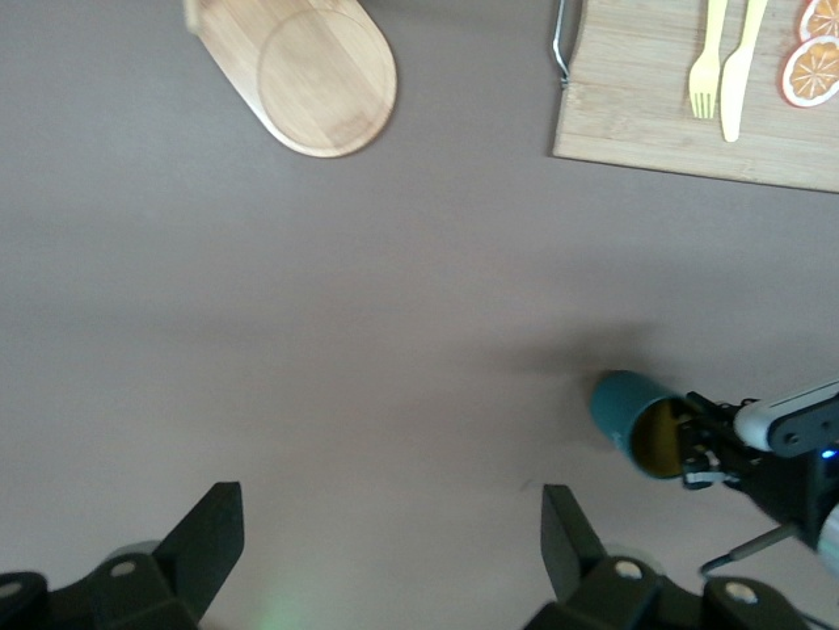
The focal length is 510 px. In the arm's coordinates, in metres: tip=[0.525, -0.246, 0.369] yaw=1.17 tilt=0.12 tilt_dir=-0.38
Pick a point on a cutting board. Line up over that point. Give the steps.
Cutting board: pixel (310, 64)
Spot straight below the gripper: (412, 305)
Offset right in the picture: about -0.090 m
Offset up in the picture: about 0.231 m
Picture right, in the arm's axes = (cos(yaw), sin(yaw)) = (cos(1.17), sin(1.17)) = (0.390, 0.921)
Picture up, in the arm's axes = (-sin(yaw), cos(yaw)) = (-0.921, 0.390)
Move = offset right * picture right + offset up * picture up = -0.090 * (0.390, 0.921) + 0.231 * (-0.921, 0.390) = (-0.248, 0.007) m
New position = tip + move = (0.525, -0.246) + (-0.248, 0.007) = (0.277, -0.239) m
Length of the move = sqrt((-0.248)^2 + 0.007^2) = 0.248 m
Lined up before moving (within 0.02 m)? 0.248 >= 0.02, so no
